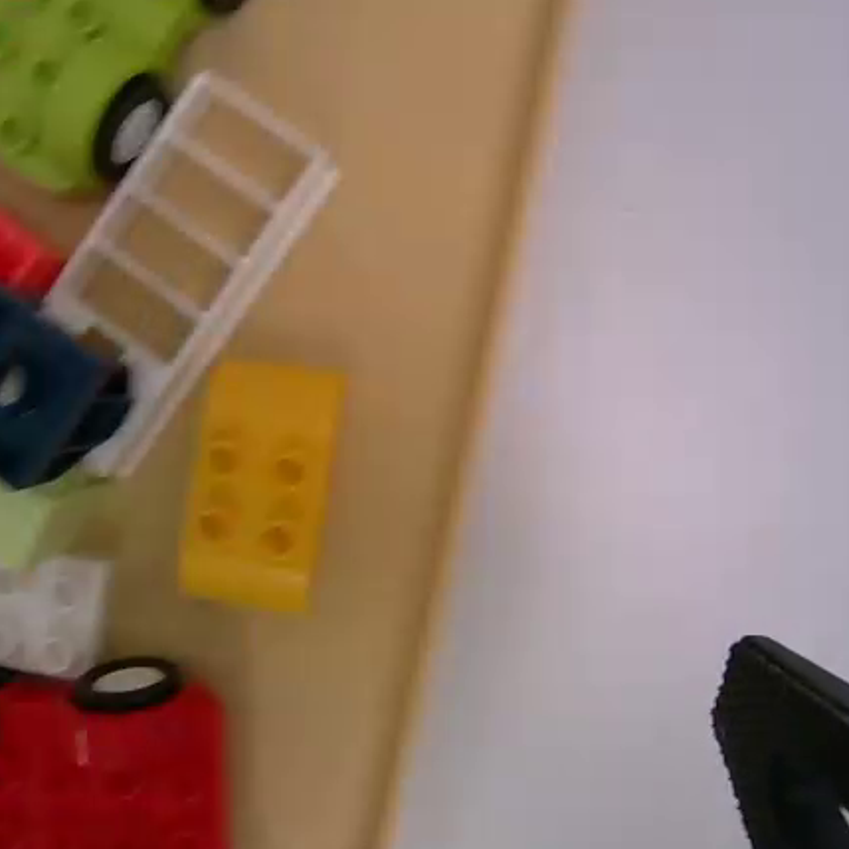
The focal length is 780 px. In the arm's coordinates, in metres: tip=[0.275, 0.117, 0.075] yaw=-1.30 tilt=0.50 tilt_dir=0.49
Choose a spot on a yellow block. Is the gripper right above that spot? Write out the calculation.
Yellow block: pixel (266, 489)
Spot straight below the gripper: (404, 551)
Error right in the image ~ -0.032 m
Error up in the image ~ 0.017 m
Image right, in the arm's axes = (cos(yaw), sin(yaw)) = (cos(-1.30), sin(-1.30)) = (0.267, -0.964)
Image up, in the arm's axes = (-sin(yaw), cos(yaw)) = (0.964, 0.267)
Move = error right * image right + error up * image up = -0.032 * (0.267, -0.964) + 0.017 * (0.964, 0.267) = (0.008, 0.035) m
New position = tip + move = (0.275, 0.117) + (0.008, 0.035) = (0.283, 0.152) m
Distance to move = sqrt(0.008**2 + 0.035**2) = 0.036 m
Lined up (within 0.02 m)? 0.036 >= 0.02, so no
